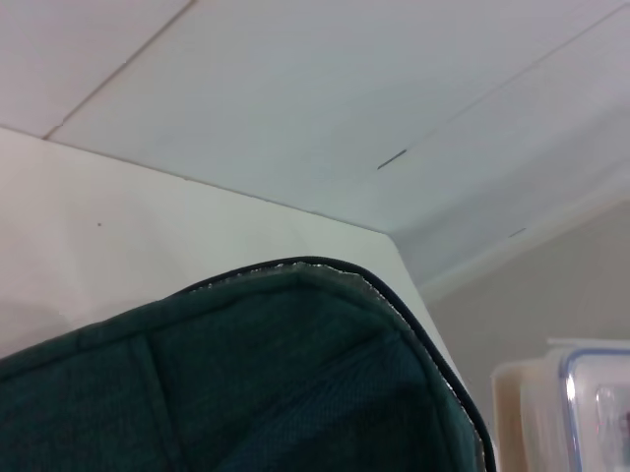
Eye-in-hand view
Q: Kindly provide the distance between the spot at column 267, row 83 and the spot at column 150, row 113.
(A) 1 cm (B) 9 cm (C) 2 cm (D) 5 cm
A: B
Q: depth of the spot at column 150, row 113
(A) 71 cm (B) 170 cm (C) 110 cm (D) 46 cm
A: D
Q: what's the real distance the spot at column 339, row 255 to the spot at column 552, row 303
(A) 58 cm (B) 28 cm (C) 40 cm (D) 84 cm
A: D
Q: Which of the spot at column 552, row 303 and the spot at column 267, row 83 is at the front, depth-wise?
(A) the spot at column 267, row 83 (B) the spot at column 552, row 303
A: A
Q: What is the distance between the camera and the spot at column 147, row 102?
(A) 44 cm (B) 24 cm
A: A
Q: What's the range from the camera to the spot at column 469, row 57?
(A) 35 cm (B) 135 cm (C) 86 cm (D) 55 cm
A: D
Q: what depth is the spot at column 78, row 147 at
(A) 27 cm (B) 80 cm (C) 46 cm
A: C
